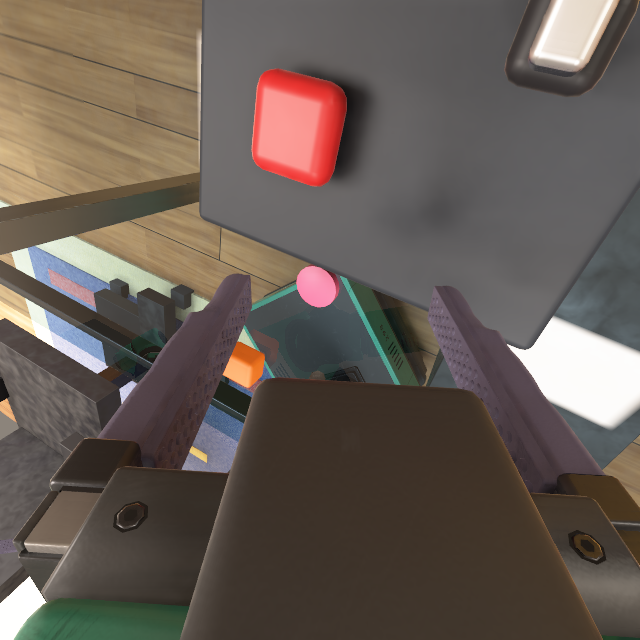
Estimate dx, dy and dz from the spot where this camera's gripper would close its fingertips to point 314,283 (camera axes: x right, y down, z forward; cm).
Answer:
(-1.3, -1.6, 9.6)

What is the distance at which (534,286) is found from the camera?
192mm

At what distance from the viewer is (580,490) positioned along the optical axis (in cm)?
7.3

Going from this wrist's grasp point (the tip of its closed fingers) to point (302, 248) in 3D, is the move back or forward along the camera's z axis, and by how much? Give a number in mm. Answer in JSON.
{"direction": "forward", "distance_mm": 76}

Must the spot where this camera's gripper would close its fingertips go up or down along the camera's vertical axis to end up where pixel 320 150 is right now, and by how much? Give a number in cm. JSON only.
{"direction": "up", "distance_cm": 7.5}

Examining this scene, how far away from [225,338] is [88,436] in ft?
4.45

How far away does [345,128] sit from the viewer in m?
0.20

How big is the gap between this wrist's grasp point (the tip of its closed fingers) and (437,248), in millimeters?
73

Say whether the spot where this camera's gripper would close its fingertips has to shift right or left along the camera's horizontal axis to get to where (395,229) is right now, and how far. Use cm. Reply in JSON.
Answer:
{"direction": "right", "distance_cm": 3.4}

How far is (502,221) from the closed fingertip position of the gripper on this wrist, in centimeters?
9.2

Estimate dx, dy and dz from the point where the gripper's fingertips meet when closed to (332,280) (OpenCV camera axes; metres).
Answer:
(-0.001, -0.017, 0.091)

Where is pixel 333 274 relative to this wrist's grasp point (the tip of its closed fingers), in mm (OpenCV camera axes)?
(0, -22, 93)

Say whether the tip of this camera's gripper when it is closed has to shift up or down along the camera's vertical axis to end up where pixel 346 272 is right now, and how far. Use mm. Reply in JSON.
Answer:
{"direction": "up", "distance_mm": 20}

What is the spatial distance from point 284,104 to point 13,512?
1.63 m

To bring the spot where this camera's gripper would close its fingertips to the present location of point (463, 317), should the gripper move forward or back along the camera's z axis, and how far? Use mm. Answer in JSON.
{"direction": "back", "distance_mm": 31}

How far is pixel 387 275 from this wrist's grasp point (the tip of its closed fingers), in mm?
68

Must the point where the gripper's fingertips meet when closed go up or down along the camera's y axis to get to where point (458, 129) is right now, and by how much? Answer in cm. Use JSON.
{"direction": "up", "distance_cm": 8.0}

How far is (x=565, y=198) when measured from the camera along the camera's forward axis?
17.0 centimetres

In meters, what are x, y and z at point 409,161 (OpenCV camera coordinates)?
(0.046, -0.082, 0.192)

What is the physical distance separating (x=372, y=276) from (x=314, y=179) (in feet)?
0.23
